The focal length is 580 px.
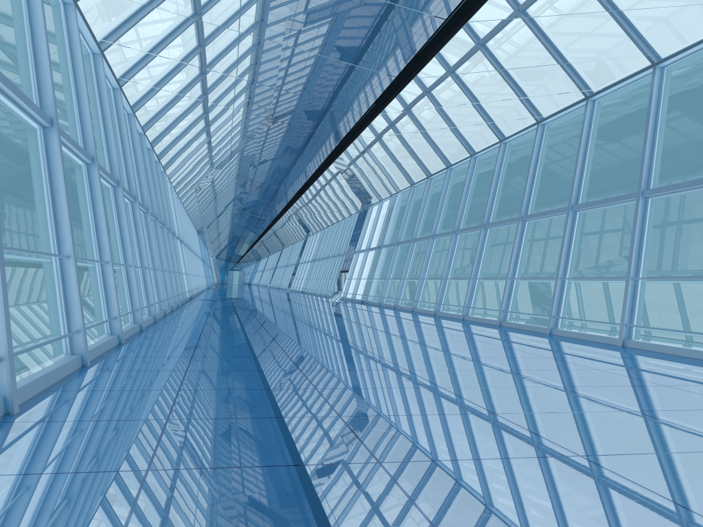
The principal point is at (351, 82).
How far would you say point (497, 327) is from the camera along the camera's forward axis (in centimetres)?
1151

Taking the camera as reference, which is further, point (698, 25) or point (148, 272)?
point (148, 272)

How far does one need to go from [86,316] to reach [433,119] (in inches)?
446

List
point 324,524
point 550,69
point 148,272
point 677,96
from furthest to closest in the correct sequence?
point 677,96 → point 148,272 → point 550,69 → point 324,524

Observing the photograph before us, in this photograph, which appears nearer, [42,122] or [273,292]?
[42,122]

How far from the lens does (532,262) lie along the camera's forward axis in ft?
114

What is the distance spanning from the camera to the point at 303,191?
19901 millimetres

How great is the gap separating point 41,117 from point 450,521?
4.93 meters

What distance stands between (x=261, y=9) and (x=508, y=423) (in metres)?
5.19

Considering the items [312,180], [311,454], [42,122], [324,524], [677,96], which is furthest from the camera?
[677,96]

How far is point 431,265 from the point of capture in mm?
33960

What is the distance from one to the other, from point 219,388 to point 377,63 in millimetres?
4625

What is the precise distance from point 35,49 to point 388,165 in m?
11.5

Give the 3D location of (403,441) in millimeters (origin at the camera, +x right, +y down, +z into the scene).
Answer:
(268, 1860, 3009)

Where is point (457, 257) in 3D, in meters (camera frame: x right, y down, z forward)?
(6.09, 10.07, 33.39)

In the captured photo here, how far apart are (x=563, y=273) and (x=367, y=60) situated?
5.93 metres

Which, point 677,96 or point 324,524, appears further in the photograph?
point 677,96

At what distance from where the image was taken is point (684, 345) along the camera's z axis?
38.7 metres

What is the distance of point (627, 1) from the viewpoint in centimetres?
672

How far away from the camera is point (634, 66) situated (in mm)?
9926

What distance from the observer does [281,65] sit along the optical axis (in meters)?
8.85

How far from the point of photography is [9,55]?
98.8 feet

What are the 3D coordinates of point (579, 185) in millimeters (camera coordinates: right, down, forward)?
(4409, 2000, 11261)
